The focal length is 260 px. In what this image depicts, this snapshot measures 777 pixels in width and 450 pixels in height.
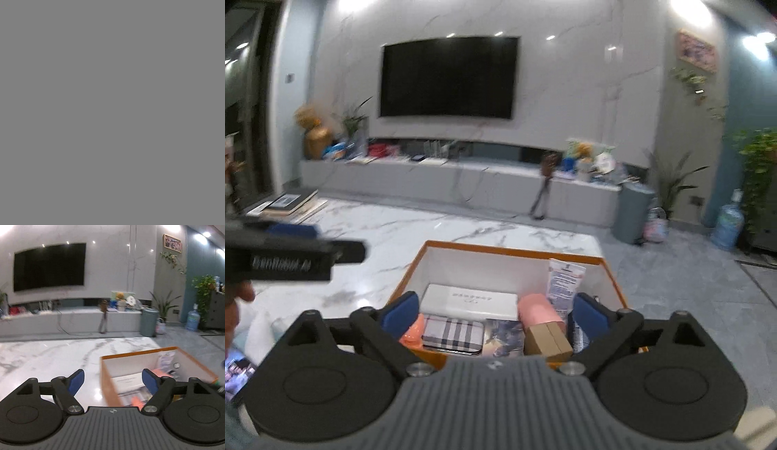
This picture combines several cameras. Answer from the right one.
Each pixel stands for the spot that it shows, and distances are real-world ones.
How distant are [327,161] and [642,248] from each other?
2.885 meters

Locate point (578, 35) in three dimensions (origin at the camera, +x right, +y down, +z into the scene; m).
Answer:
(0.654, -1.584, 1.543)

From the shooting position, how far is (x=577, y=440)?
0.107ft

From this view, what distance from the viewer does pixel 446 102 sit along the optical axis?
1885 mm

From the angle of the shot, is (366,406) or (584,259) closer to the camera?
(366,406)

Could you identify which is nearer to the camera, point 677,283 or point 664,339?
point 664,339

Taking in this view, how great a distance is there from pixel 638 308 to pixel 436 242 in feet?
3.554

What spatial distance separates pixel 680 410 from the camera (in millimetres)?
35

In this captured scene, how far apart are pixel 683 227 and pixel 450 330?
99.45 inches

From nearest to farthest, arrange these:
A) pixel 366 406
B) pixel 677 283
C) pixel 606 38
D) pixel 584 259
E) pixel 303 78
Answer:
pixel 366 406
pixel 584 259
pixel 677 283
pixel 606 38
pixel 303 78

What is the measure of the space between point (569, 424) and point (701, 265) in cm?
212.8

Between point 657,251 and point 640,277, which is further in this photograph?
point 657,251

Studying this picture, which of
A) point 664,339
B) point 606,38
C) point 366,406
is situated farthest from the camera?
point 606,38

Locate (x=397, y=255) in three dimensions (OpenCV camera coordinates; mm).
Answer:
(-239, 53, 586)

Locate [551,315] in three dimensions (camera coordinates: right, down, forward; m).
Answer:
(0.083, 0.123, 0.373)

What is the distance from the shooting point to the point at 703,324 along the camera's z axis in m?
0.942

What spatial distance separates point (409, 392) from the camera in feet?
0.142

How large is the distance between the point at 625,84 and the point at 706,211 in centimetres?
145.4

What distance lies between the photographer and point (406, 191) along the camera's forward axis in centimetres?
208.2

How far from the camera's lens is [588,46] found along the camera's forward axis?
1.577 m

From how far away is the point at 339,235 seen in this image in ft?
2.115

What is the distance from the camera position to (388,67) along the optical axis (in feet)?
5.870

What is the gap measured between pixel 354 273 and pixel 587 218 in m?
1.765
